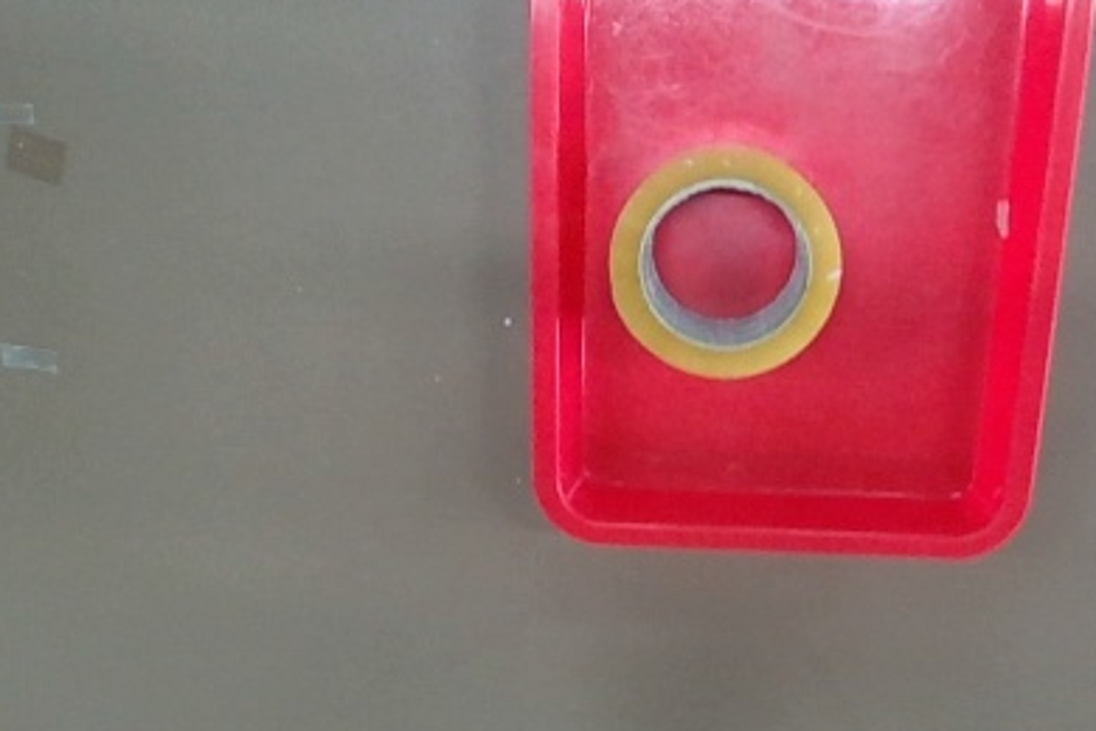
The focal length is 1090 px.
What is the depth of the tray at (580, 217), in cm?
54.1
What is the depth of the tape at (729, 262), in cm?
54.3
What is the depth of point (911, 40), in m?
0.535
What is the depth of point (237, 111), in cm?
55.3
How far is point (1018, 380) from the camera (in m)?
0.567
